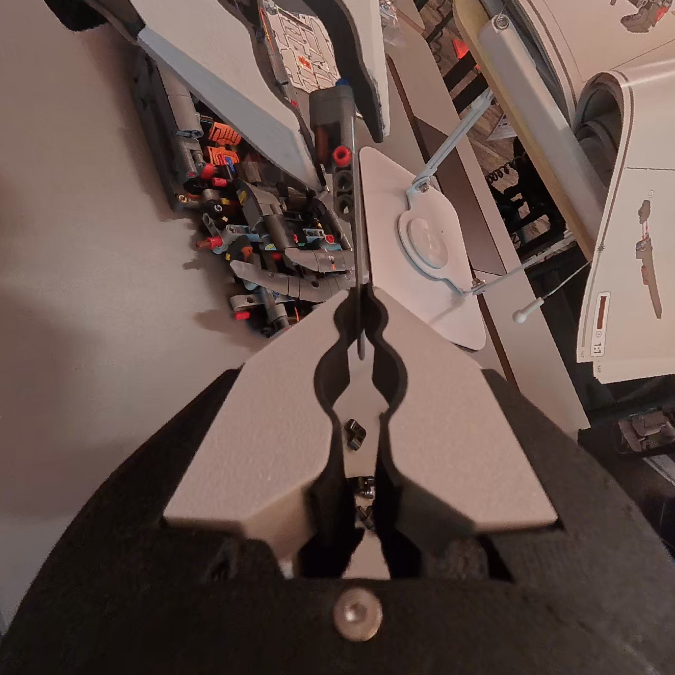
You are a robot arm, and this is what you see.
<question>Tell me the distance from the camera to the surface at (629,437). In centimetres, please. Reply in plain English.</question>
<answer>That's 45 cm.</answer>
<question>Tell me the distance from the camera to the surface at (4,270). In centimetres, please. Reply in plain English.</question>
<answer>That's 20 cm.</answer>
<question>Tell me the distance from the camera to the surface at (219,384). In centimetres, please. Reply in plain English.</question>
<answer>That's 9 cm.</answer>
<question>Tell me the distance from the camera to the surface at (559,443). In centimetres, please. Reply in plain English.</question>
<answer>That's 7 cm.</answer>
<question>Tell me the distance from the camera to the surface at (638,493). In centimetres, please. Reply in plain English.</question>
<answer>That's 42 cm.</answer>
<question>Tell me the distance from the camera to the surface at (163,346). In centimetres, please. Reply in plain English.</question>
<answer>That's 24 cm.</answer>
